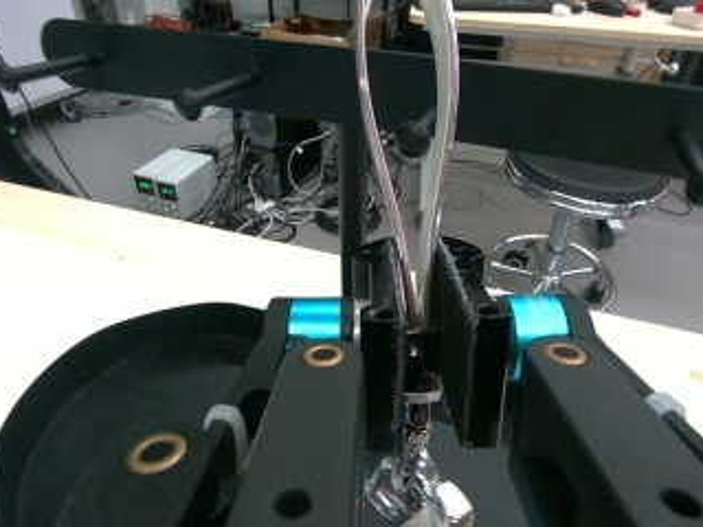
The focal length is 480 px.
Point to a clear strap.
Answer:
[438,132]

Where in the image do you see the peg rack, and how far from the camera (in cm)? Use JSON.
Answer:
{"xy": [559, 104], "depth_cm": 13.8}

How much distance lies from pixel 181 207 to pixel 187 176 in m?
0.10

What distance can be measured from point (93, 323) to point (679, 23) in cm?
150.4

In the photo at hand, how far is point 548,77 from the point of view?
5.35 inches

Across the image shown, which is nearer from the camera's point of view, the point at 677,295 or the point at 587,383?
the point at 587,383

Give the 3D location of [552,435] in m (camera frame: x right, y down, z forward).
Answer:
(0.026, 0.023, 0.062)

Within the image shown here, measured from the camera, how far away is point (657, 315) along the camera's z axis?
1.31m

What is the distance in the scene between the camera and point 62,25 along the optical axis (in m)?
0.18

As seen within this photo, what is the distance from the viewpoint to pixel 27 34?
1.90 m

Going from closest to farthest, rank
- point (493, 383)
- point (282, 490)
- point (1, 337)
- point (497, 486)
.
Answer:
1. point (282, 490)
2. point (493, 383)
3. point (497, 486)
4. point (1, 337)

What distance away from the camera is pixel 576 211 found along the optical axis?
0.92 m

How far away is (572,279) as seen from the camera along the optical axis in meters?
1.35

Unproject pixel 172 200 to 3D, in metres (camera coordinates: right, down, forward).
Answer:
(-0.541, -0.190, 1.459)

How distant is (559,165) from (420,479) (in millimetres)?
996

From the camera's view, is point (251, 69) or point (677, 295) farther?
point (677, 295)

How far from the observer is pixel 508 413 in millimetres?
81

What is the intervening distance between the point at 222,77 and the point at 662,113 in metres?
0.14

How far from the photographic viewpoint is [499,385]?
0.257 feet
